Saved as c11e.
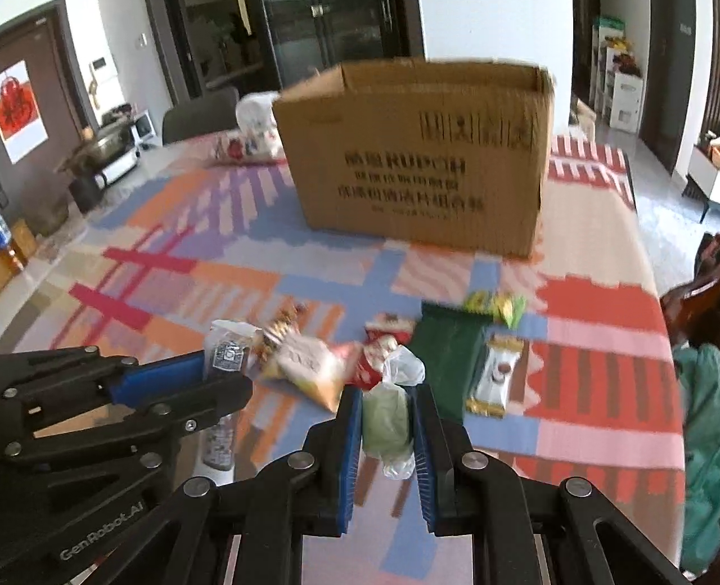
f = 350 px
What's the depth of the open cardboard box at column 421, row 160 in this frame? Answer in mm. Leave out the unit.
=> 252
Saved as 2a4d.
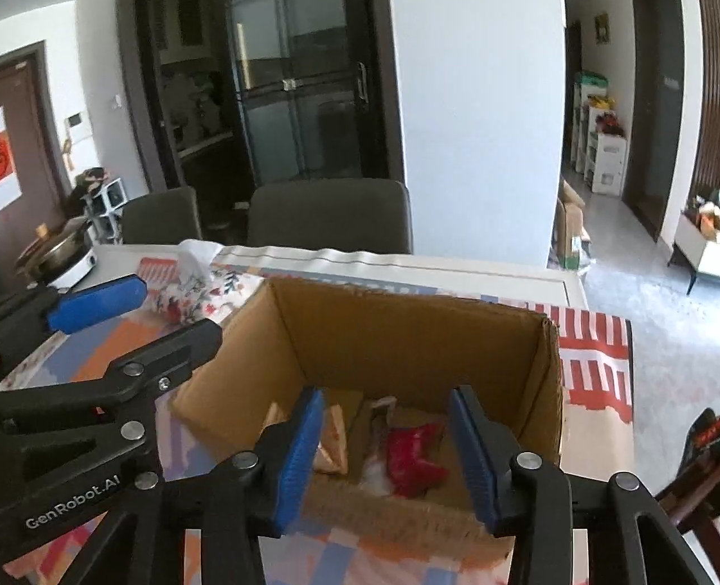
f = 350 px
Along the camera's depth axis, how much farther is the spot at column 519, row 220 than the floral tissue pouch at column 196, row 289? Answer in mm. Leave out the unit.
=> 742
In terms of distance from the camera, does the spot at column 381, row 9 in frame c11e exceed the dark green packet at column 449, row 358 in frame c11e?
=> yes
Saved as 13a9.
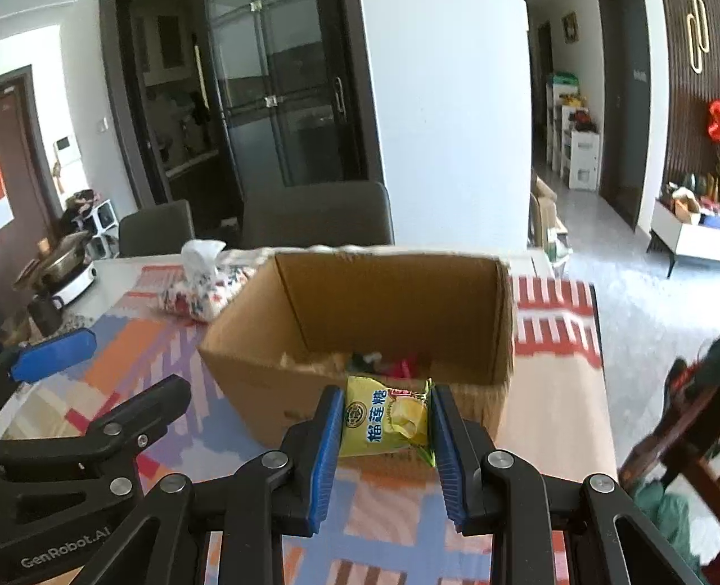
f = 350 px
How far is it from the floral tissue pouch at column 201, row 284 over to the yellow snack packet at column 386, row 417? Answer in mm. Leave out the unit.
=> 512
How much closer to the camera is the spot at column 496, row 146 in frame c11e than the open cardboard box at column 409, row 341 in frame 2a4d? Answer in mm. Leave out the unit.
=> 55
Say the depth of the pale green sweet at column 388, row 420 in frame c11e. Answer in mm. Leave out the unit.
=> 104
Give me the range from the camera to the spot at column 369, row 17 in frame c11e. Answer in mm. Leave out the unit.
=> 1166
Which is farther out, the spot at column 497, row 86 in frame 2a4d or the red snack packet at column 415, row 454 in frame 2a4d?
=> spot at column 497, row 86 in frame 2a4d
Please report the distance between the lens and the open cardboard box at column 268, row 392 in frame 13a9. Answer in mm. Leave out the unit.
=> 246
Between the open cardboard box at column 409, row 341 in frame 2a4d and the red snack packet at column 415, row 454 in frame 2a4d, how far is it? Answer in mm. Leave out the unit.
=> 96
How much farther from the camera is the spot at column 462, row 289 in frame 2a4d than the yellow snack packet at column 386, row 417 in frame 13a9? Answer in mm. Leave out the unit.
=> 390
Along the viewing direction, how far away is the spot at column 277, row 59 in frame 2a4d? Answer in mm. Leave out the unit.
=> 1239
